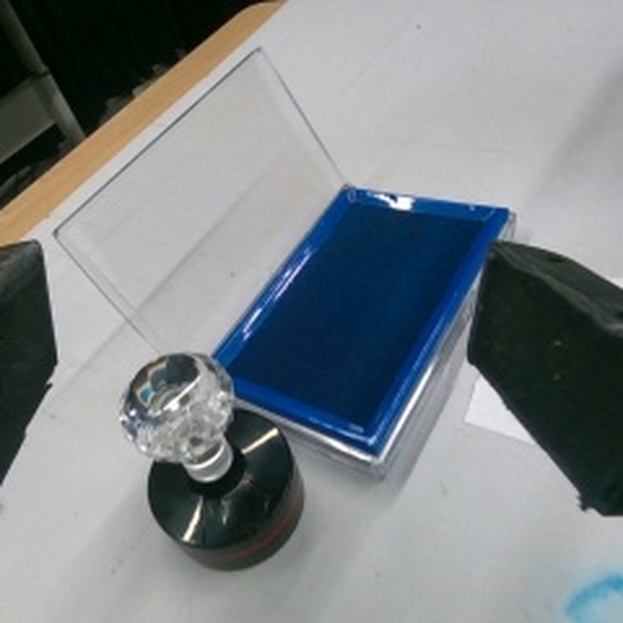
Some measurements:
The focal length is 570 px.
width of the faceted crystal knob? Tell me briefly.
Something like 3.1 centimetres.
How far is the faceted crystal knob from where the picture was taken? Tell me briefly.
15.8 centimetres.
